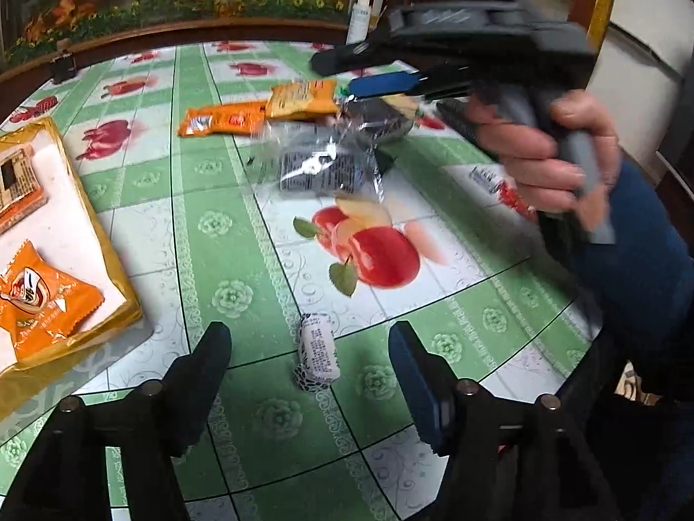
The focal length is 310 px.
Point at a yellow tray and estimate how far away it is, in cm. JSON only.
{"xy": [91, 214], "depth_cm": 14.4}
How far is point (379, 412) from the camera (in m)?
0.13
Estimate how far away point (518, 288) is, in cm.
19.5
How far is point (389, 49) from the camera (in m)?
0.14
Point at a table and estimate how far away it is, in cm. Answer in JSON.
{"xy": [235, 239], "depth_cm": 19.1}
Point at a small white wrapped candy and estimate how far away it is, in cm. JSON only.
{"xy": [317, 358], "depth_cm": 12.6}
